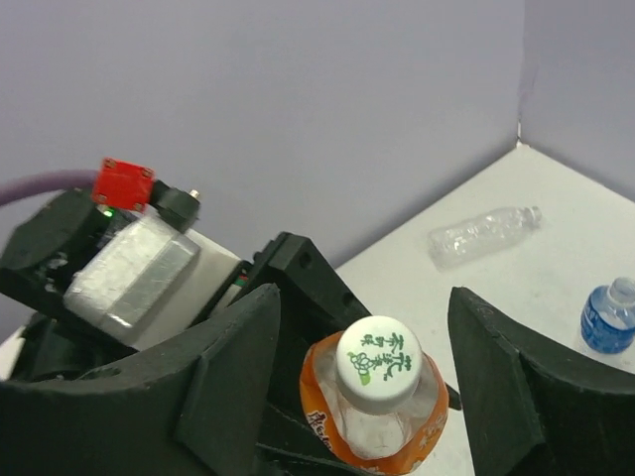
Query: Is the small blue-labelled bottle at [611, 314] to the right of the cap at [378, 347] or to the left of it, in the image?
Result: right
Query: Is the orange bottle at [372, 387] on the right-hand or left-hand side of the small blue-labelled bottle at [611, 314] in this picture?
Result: left
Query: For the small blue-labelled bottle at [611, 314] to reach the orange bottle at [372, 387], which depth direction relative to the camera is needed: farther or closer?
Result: closer
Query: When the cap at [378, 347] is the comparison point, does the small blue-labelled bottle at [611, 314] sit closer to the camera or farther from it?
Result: farther
